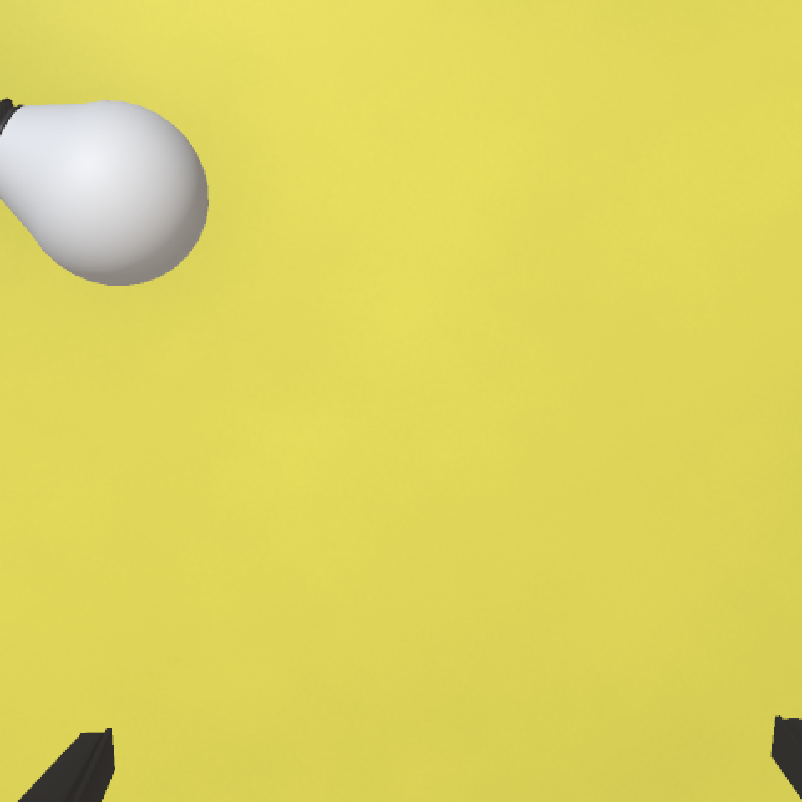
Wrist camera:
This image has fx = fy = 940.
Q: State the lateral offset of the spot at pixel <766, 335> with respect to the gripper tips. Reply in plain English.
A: The off-center distance of the spot at pixel <766, 335> from the gripper centerline is 65 millimeters right.
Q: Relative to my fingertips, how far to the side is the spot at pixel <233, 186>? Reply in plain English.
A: The horizontal offset in the image from the tool tip to the spot at pixel <233, 186> is 32 millimeters left.
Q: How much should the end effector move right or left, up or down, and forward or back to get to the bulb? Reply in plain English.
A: From the current fingertip position, the bulb is reached by moving 51 millimeters left, 69 millimeters up and 36 millimeters forward.
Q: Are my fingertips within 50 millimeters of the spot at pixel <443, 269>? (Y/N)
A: N
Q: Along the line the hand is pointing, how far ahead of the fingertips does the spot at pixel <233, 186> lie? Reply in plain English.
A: Along the gripper's pointing direction, the spot at pixel <233, 186> lies ahead of the fingertips by 64 millimeters.
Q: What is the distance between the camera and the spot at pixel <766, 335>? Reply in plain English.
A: In camera coordinates, the spot at pixel <766, 335> has a depth of 174 millimeters.
